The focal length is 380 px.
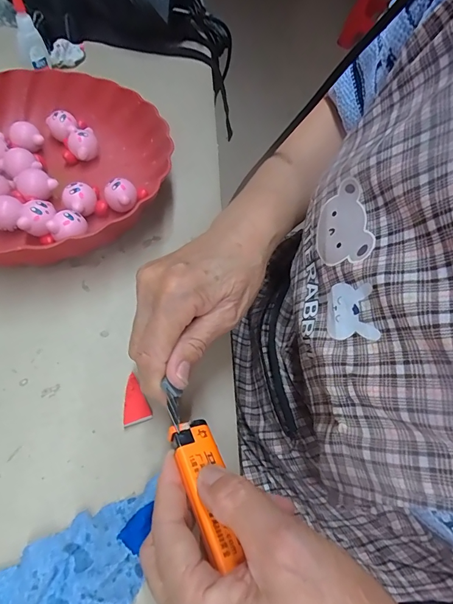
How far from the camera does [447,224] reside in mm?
168

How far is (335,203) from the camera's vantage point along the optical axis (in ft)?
0.756

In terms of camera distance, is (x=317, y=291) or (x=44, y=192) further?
(x=44, y=192)

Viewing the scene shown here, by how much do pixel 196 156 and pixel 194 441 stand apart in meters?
0.340

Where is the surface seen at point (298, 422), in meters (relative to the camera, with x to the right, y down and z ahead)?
(0.056, 0.095, 0.295)

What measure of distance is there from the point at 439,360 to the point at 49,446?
0.742 feet

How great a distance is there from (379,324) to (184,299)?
0.344 feet

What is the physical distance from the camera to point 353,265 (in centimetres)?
20.8

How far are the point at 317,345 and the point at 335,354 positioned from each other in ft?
0.047

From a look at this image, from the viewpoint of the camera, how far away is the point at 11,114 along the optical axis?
1.326 feet

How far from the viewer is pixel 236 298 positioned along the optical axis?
235 mm

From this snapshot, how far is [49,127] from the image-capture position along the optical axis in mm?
395

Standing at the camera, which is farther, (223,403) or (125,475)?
(223,403)

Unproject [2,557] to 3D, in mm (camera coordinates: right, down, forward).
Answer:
(-123, 140, 198)

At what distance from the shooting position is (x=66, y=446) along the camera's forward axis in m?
0.235

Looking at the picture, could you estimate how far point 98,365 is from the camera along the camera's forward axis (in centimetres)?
26.9

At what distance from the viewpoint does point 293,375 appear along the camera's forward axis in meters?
0.302

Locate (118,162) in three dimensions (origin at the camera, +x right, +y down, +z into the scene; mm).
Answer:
(-115, -147, 399)

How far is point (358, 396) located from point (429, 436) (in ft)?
0.117

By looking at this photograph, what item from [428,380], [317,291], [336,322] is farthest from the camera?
[317,291]

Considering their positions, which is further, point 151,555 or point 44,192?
point 44,192

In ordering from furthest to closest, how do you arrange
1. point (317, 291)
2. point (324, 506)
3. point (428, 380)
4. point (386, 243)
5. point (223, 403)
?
point (324, 506) > point (223, 403) > point (317, 291) > point (386, 243) > point (428, 380)

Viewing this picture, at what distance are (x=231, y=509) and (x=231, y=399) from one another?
11.5cm
